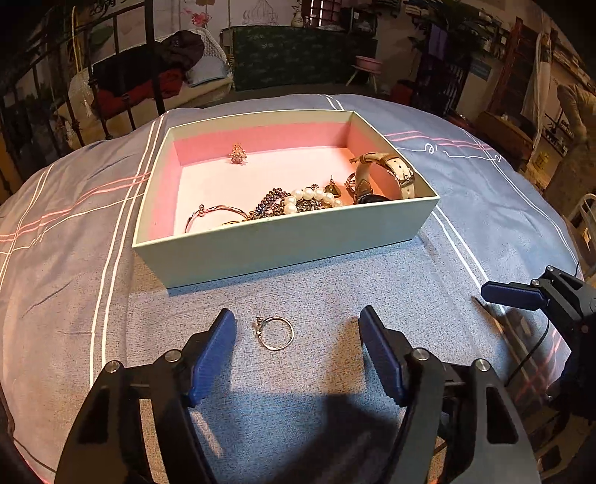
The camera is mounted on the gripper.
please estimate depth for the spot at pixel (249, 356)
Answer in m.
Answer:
0.114 metres.
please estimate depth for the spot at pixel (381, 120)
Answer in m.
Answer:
0.318 metres.
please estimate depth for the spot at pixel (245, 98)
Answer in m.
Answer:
1.698 metres.
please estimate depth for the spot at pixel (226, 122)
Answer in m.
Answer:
0.192 metres.
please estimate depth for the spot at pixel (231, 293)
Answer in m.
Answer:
0.138 metres.
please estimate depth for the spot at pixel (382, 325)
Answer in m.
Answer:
0.093 metres.
